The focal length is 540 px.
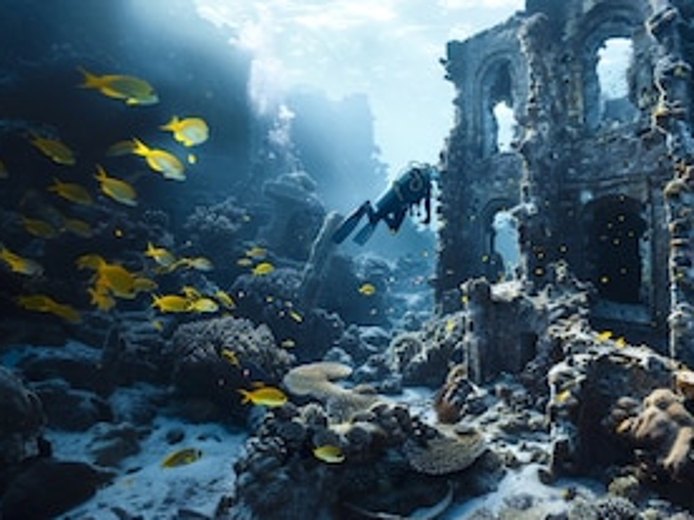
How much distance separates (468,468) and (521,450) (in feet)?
4.50

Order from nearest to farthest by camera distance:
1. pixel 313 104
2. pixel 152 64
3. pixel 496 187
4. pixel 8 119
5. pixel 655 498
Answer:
pixel 655 498 → pixel 496 187 → pixel 8 119 → pixel 152 64 → pixel 313 104

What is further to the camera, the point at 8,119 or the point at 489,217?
the point at 8,119

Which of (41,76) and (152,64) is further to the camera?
(152,64)

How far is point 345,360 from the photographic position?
1713 centimetres

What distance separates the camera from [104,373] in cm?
1278

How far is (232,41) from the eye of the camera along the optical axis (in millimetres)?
31839

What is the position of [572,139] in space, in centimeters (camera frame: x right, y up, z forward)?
(656, 348, 1423)

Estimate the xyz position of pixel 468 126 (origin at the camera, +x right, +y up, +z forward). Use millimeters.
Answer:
(4633, 4833, 18846)

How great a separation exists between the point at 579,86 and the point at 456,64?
5.23m

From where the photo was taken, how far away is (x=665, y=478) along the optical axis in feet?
18.1

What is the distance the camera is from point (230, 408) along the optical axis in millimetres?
12695

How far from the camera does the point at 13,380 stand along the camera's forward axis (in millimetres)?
8780

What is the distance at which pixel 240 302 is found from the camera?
62.8ft

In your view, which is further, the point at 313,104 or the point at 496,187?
the point at 313,104

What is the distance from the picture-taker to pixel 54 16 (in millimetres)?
25853

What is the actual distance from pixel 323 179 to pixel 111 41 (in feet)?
77.6

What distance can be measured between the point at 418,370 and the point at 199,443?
5966mm

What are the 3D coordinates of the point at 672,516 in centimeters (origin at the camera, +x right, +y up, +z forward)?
(330, -260, 482)

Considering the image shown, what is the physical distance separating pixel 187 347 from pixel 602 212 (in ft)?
36.9

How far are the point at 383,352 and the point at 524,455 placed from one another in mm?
11282

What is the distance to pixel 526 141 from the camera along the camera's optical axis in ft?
44.9

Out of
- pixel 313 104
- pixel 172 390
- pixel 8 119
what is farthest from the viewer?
pixel 313 104
